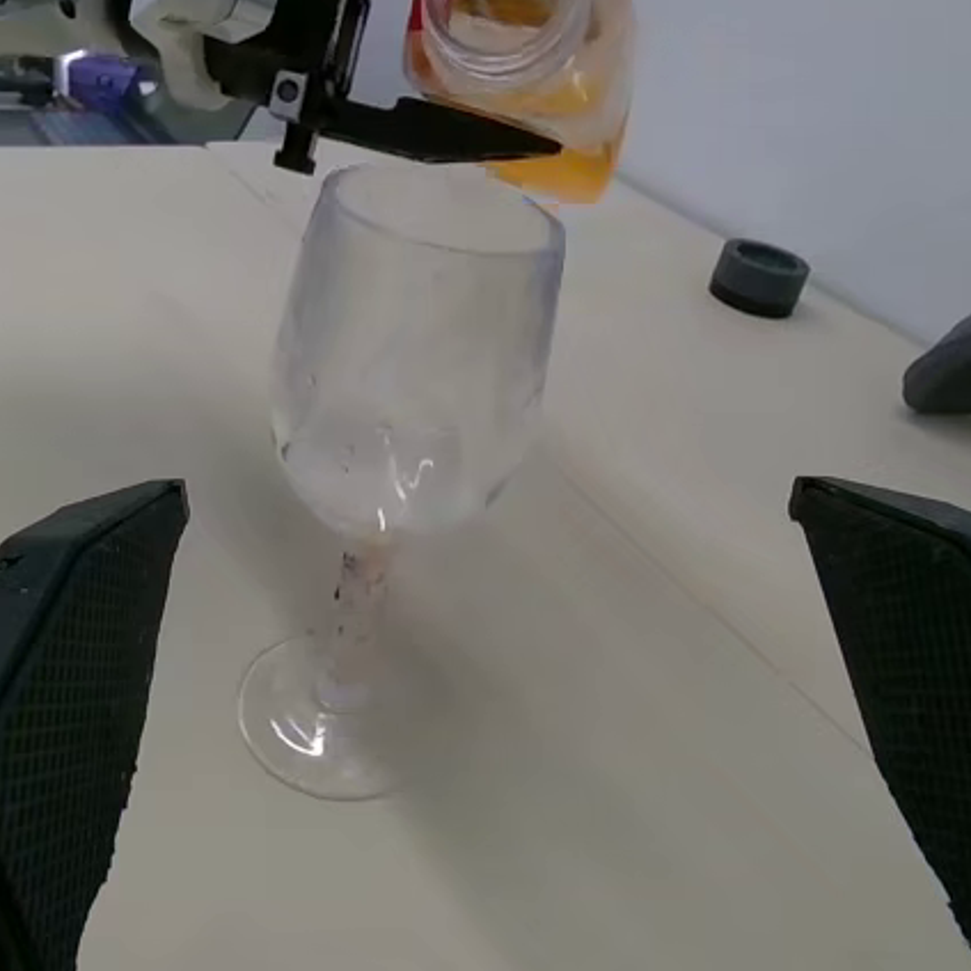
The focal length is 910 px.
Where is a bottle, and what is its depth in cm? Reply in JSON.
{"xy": [557, 46], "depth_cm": 22.8}
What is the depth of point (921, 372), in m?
0.534
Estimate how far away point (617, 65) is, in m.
0.239
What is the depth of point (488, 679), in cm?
31.0
